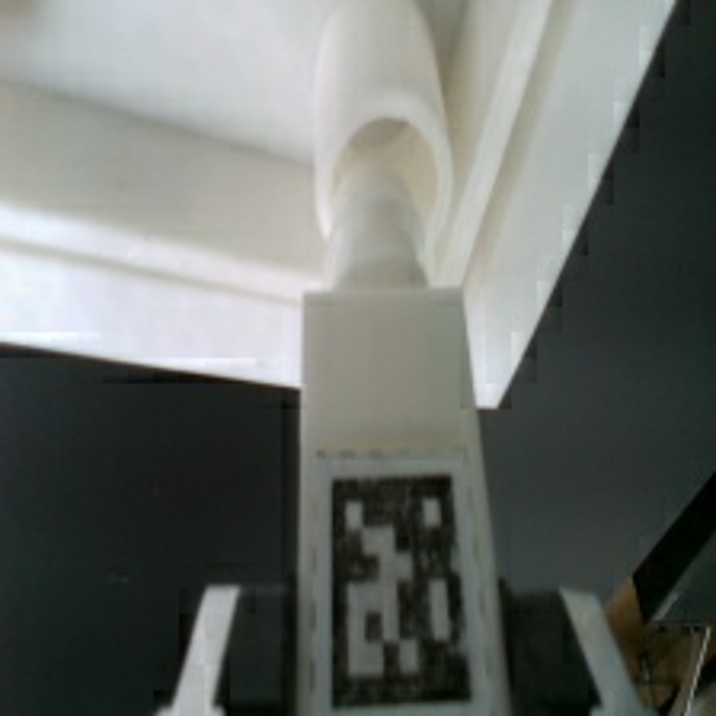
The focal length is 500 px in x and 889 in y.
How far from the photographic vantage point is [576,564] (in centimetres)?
28.5

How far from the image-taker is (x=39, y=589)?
0.859 ft

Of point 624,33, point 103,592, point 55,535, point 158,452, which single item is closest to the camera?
point 624,33

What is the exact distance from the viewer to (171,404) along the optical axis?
0.20m

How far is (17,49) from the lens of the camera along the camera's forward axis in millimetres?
129

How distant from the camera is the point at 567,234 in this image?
13.0 centimetres

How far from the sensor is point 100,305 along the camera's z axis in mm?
134

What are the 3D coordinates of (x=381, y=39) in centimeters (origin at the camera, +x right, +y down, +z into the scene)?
(0.4, -4.1, 11.9)

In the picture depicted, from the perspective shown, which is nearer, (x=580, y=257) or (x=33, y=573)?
(x=580, y=257)

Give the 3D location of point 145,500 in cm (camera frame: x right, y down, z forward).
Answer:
(-9.9, 3.8, 23.0)

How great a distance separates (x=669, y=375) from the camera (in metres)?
0.21

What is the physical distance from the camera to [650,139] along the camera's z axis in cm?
15.5

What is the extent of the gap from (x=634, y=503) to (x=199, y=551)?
8.64 inches

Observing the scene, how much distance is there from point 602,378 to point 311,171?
13.3 cm

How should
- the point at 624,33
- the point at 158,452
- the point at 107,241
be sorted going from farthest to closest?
the point at 158,452, the point at 107,241, the point at 624,33

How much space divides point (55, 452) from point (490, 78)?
7.50 inches

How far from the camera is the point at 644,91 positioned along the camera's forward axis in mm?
147

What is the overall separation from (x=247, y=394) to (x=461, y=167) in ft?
0.35

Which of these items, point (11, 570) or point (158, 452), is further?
point (11, 570)

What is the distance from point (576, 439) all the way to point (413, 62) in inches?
5.90

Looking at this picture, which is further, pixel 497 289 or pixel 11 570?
pixel 11 570

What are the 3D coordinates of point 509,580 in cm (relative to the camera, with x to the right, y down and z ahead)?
(8.4, 7.3, 28.9)
